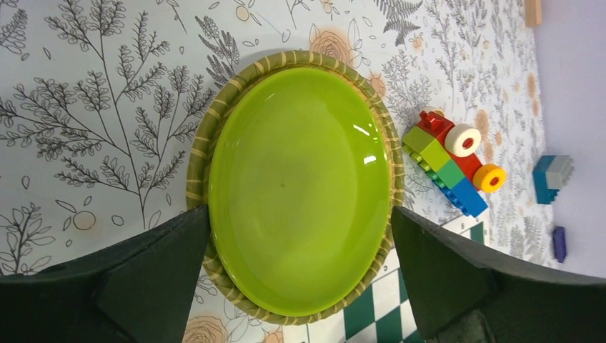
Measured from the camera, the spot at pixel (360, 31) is 25.8 cm away.
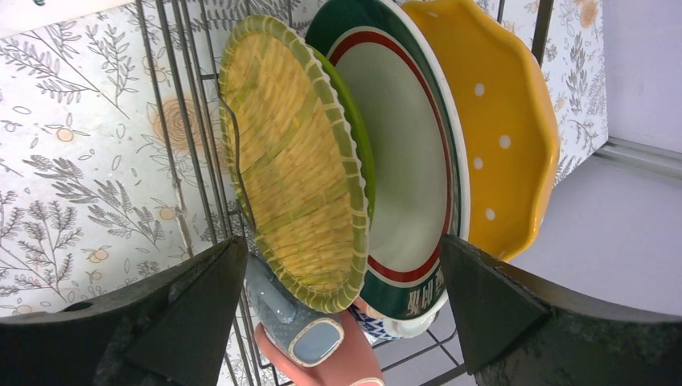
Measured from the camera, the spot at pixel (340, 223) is 18.2 cm away.
